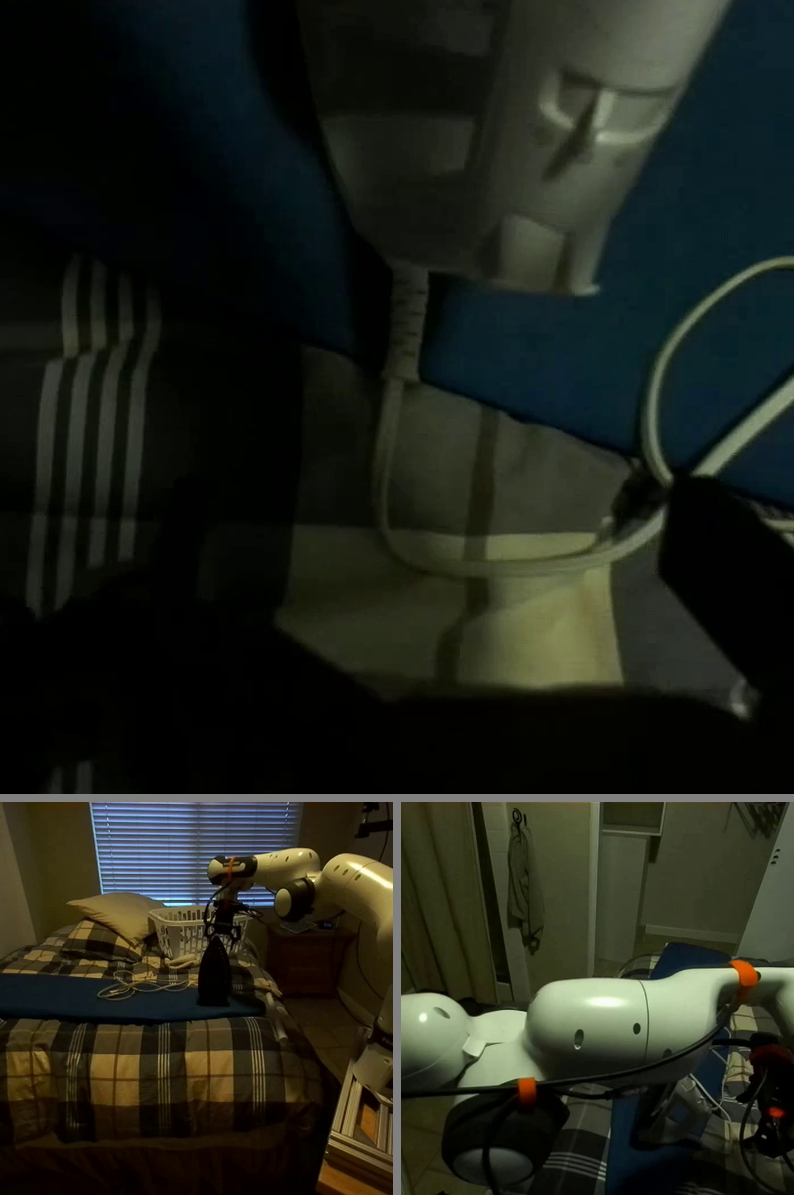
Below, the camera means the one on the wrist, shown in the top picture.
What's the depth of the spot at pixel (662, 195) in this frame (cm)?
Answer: 35.6 cm
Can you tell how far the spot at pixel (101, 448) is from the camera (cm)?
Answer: 29.5 cm
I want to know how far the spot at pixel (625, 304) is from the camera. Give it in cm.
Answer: 35.3 cm
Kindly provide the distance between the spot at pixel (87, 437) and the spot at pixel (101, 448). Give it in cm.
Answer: 0.7 cm
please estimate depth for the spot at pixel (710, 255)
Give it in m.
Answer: 0.361 m
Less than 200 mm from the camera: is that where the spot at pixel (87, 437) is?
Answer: no
